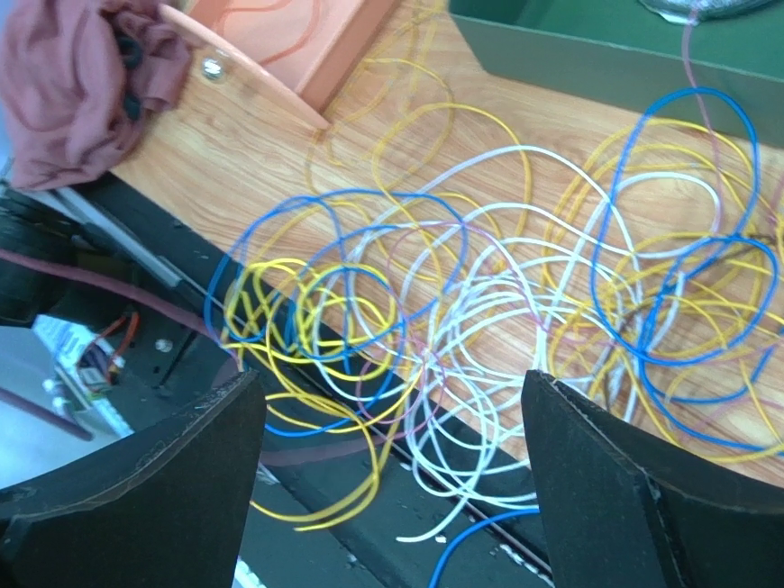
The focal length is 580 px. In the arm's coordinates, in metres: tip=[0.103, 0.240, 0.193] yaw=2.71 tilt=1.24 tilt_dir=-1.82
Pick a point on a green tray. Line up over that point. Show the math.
Green tray: pixel (590, 48)
Going straight down, the gripper lands at: (554, 449)
Gap right in the picture ≈ 0.048 m
Gap up in the picture ≈ 0.192 m
Picture right, in the arm's axes = (cos(yaw), sin(yaw)) = (cos(2.71), sin(2.71)) = (-0.908, 0.418)
Picture up, in the arm's axes = (-sin(yaw), cos(yaw)) = (-0.418, -0.908)
Move = gap right · picture right + gap up · picture up = 0.048 · (-0.908, 0.418) + 0.192 · (-0.418, -0.908) = (-0.124, -0.154) m
Target = tip + move = (0.103, 0.240) + (-0.124, -0.154) = (-0.021, 0.086) m
Length of the move = √((-0.124)² + (-0.154)²) = 0.198 m
Already lined up (within 0.02 m)? 0.198 ≥ 0.02, so no
